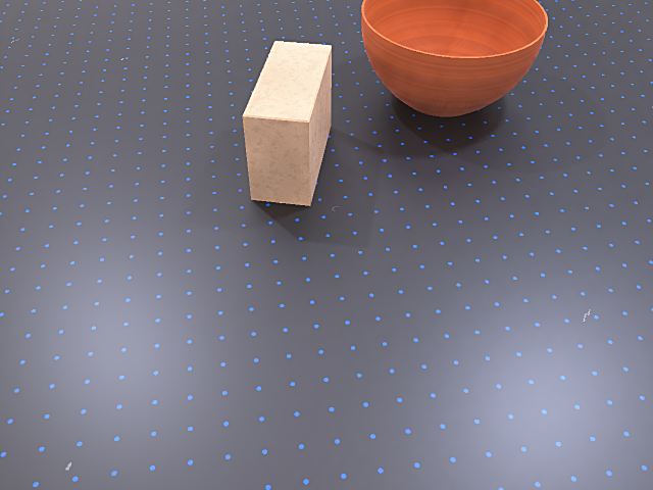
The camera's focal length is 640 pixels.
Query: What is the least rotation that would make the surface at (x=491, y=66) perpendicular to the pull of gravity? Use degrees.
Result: 87°
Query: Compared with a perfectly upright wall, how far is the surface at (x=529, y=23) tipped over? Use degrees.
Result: 8°
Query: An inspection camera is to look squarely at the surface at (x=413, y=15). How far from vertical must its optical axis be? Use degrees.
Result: 69°
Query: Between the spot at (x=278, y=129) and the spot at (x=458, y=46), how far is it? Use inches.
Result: 8.2 inches
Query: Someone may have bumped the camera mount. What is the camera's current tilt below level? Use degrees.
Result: 45°
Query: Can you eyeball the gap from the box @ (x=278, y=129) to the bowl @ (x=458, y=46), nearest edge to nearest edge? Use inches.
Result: 1.2 inches
